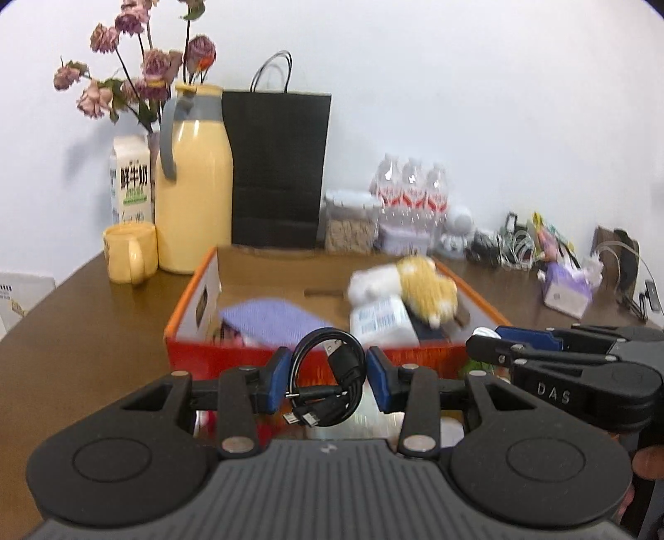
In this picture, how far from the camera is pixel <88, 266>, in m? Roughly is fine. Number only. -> 0.45
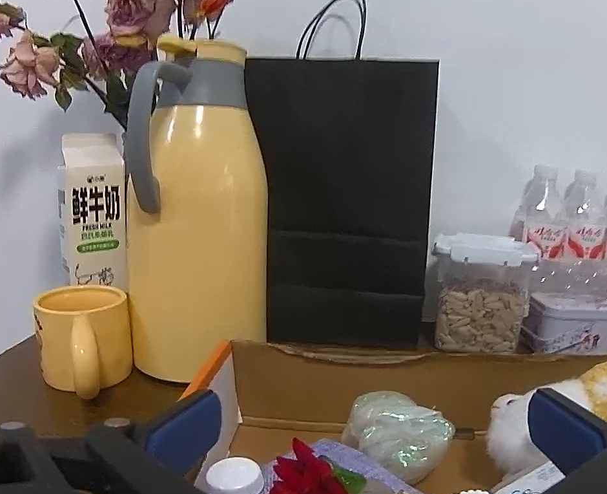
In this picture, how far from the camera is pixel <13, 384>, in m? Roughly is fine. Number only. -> 0.39
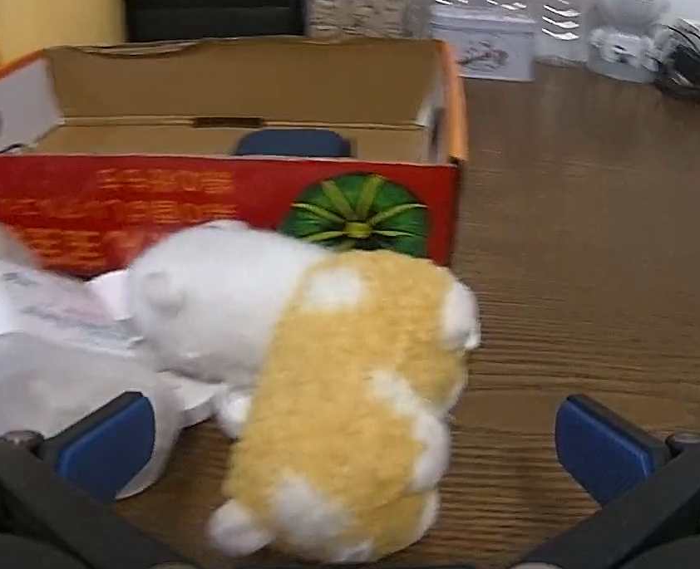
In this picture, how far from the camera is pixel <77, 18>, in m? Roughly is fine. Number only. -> 0.50
